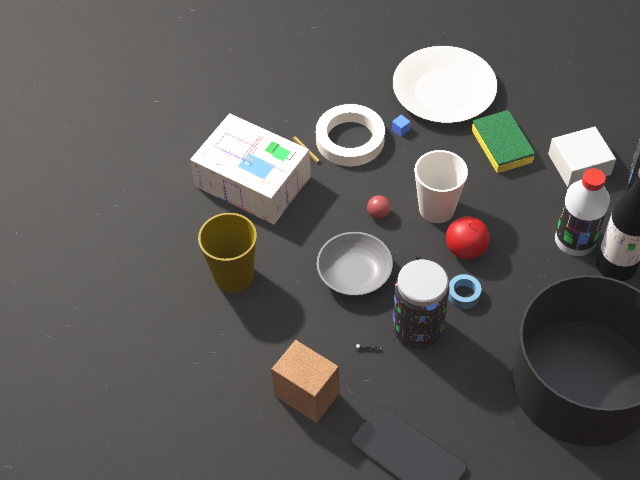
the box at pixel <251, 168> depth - 1.61 m
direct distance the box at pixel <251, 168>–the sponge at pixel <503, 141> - 0.40 m
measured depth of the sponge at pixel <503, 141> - 1.69 m
